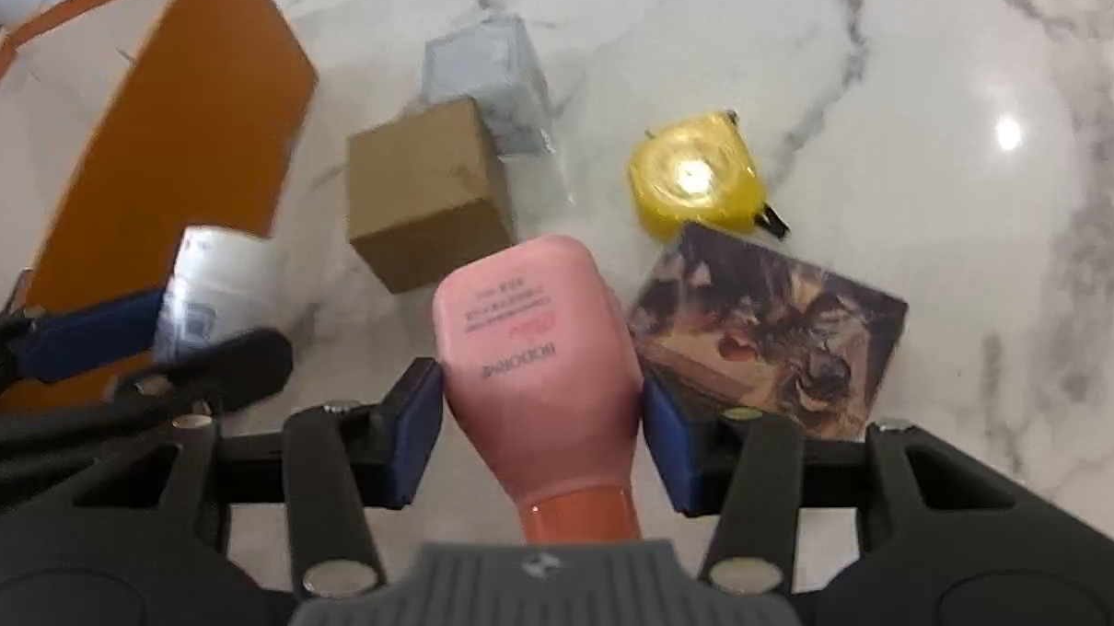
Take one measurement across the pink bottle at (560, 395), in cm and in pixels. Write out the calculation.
Physical span: about 3.8 cm
Endpoints: (459, 426), (640, 372)
Span in pixels = sqrt((640 - 459)^2 + (426 - 372)^2) = 189 px
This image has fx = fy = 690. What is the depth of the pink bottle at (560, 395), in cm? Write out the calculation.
Depth = focal length * physical span / span in pixels = 690 * 3.8 / 189 = 13.9 cm
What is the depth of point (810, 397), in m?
0.192
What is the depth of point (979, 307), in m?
0.213
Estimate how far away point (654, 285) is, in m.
0.229
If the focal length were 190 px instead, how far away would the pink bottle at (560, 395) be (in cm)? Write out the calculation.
Depth = focal length * physical span / span in pixels = 190 * 3.8 / 189 = 3.8 cm
